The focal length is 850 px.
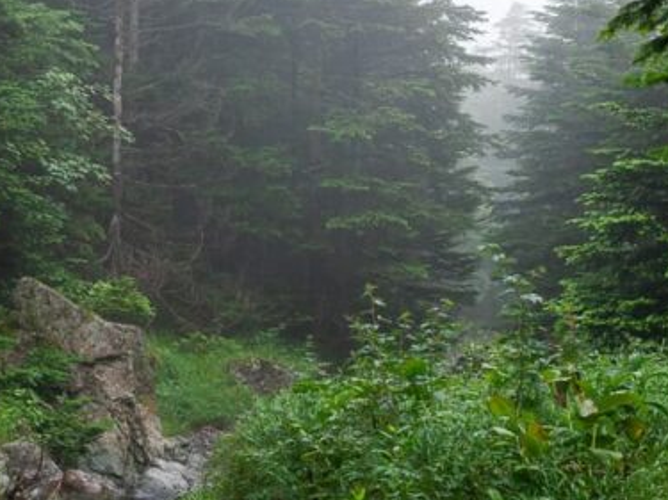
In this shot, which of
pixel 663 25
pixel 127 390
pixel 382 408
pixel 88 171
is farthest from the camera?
pixel 88 171

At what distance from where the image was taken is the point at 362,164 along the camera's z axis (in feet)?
85.1

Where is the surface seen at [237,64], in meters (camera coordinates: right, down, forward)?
(-3.06, -5.73, 26.93)

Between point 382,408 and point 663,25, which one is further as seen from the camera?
point 382,408

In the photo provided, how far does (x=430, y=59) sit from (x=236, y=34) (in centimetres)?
625

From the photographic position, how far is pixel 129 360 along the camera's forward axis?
15569mm

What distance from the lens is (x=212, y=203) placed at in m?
25.3

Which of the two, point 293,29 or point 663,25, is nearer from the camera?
point 663,25

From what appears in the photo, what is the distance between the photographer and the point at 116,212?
21.7 meters

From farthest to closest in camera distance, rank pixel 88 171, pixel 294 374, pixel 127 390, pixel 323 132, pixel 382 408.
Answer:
pixel 323 132
pixel 294 374
pixel 88 171
pixel 127 390
pixel 382 408

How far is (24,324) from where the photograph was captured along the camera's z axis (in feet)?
48.3

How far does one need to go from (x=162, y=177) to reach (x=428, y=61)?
9.41 metres

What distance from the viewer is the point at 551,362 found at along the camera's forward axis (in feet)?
24.8

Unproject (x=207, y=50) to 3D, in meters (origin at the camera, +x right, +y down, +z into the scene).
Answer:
(-4.01, -6.18, 26.87)

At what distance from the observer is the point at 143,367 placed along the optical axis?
53.1ft

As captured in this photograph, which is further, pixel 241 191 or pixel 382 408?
pixel 241 191

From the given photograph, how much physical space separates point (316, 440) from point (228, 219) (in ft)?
57.4

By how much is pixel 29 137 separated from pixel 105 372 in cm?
492

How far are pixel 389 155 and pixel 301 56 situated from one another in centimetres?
425

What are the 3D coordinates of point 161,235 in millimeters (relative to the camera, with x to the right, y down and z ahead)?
(-4942, -401, 23952)

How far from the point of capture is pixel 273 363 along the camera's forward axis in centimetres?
2173

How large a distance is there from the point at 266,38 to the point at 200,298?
8.57 m

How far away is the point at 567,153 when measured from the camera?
27.5 metres
